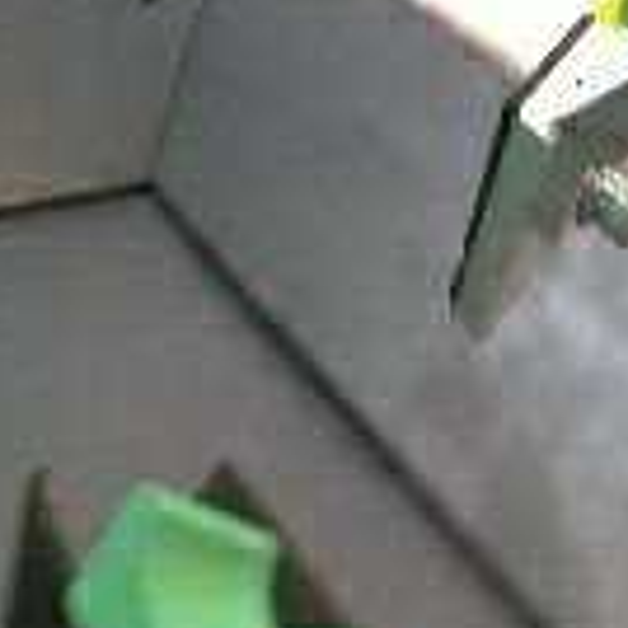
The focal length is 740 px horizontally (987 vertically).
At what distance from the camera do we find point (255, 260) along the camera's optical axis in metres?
0.475

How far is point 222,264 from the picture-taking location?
48.2 centimetres

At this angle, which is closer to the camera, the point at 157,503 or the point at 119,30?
the point at 157,503

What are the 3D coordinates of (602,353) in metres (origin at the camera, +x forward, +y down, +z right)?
(0.414, 0.016, 0.157)

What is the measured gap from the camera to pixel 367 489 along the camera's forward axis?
0.407 metres

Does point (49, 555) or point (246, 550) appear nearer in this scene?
point (49, 555)

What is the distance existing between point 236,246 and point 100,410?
146 millimetres

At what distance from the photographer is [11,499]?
0.312 m

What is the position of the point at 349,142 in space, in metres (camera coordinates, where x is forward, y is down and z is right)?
(0.489, -0.086, 0.023)

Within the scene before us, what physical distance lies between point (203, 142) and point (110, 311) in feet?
0.445

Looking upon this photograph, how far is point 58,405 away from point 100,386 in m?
0.025

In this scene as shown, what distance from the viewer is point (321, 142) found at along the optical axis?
49.3 centimetres

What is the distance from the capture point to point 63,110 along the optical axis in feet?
1.519

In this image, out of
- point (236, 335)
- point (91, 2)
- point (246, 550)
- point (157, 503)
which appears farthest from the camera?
point (91, 2)

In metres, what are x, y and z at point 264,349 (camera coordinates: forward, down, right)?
(0.454, 0.016, -0.031)

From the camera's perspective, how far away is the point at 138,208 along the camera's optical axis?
503 millimetres

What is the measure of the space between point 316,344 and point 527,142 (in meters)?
0.344

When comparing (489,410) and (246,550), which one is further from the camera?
(489,410)

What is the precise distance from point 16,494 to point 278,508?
12.6 centimetres

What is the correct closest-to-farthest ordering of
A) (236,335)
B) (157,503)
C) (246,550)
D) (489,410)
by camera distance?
1. (157,503)
2. (246,550)
3. (489,410)
4. (236,335)

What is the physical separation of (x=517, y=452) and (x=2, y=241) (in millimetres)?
307

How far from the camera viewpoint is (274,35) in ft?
1.739

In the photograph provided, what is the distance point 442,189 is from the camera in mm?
465
